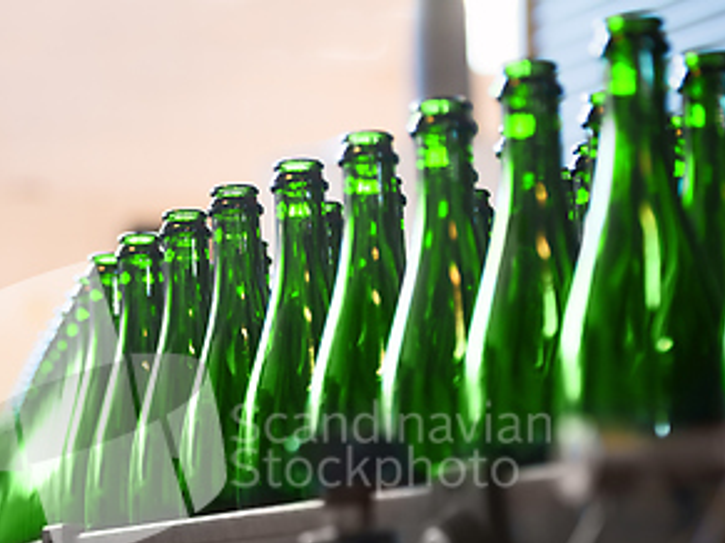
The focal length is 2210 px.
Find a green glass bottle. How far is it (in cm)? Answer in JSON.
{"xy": [636, 270], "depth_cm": 119.9}
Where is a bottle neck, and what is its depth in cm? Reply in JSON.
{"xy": [636, 110], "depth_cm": 114.7}
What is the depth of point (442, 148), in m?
1.354
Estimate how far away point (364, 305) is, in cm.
150.0
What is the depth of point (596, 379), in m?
1.172
